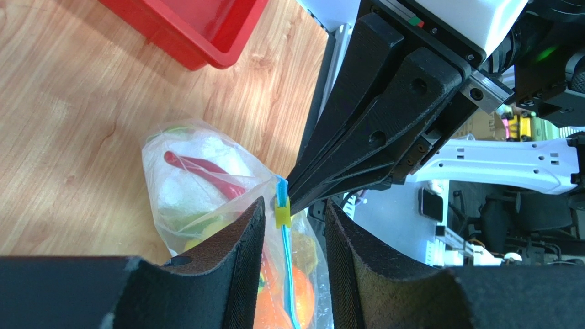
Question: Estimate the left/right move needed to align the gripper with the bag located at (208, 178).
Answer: Compared with the fingertips, the bag sits off to the side by 7.9 cm to the left.

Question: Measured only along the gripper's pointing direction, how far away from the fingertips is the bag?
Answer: In the gripper's forward direction, the gap from the tips to the bag measures 7.9 cm.

